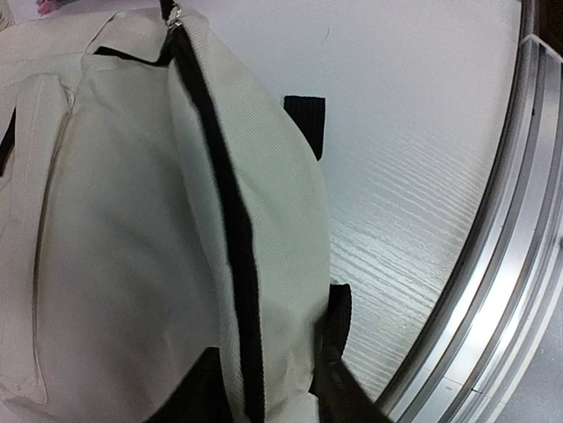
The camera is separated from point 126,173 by 13.8 centimeters.
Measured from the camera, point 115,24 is 15.5 centimeters away.
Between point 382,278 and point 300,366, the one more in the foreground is point 300,366.
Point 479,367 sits 14.3 centimeters from the camera.
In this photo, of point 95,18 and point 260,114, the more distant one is point 95,18.
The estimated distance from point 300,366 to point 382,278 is 7.5 centimeters.
